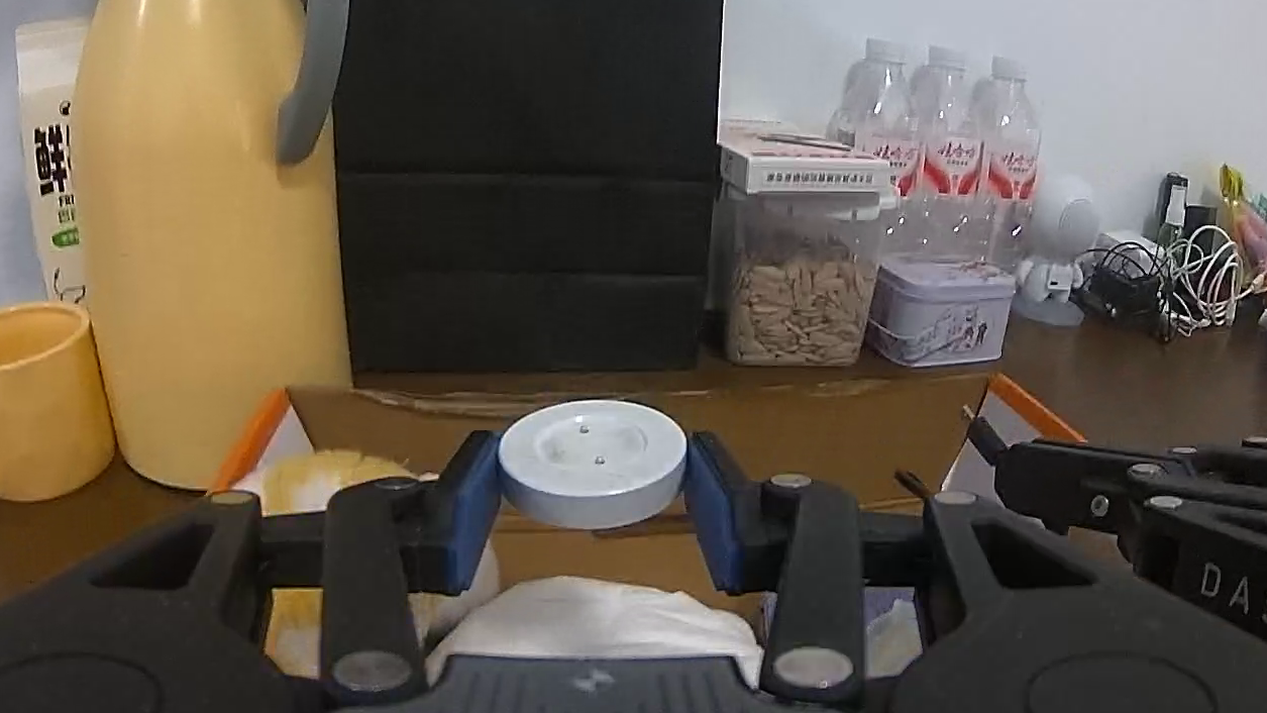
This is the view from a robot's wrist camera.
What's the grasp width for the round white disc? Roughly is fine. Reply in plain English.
I'd say 3 cm.
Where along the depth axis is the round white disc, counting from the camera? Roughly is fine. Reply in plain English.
Its depth is about 13 cm.
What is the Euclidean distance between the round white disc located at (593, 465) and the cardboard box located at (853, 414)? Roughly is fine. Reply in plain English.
~23 cm
